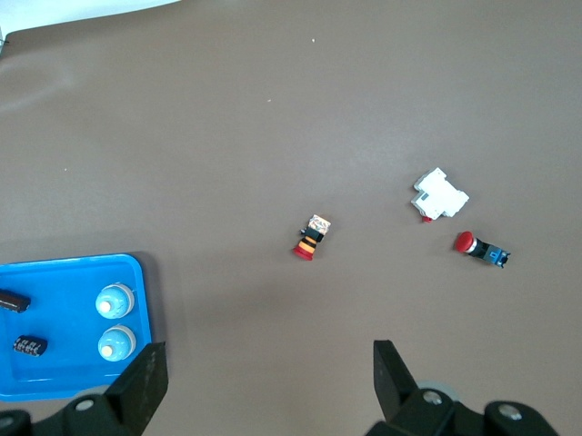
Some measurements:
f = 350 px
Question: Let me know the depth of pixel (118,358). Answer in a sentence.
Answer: The distance from the camera to pixel (118,358) is 63.7 cm.

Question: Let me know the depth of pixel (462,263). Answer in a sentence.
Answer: The distance from the camera to pixel (462,263) is 61.3 cm.

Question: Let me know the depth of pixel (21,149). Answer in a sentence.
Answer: The distance from the camera to pixel (21,149) is 66.0 cm.

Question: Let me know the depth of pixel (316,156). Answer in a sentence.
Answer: The distance from the camera to pixel (316,156) is 61.9 cm.

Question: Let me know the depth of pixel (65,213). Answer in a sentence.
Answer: The distance from the camera to pixel (65,213) is 66.4 cm.

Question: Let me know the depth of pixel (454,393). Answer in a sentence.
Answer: The distance from the camera to pixel (454,393) is 63.2 cm.

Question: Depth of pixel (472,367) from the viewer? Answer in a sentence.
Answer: The camera sees pixel (472,367) at a depth of 62.6 cm.

